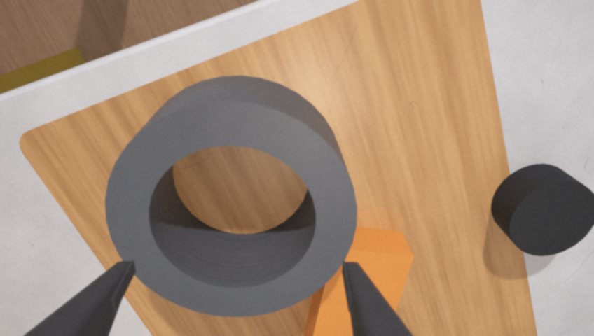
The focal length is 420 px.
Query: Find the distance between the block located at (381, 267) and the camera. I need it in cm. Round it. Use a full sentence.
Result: The block located at (381, 267) lies at roughly 24cm from the camera.
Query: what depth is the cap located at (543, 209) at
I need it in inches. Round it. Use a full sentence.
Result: From the viewpoint of this photo, the cap located at (543, 209) is 9in away.
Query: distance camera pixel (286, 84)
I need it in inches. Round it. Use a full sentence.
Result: Measured from the camera, pixel (286, 84) is 9in away.
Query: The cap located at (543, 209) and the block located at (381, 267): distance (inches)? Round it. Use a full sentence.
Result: A string stretched from the cap located at (543, 209) to the block located at (381, 267) would measure 4in.
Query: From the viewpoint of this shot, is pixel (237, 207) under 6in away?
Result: No
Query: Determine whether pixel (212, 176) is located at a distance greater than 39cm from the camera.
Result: No
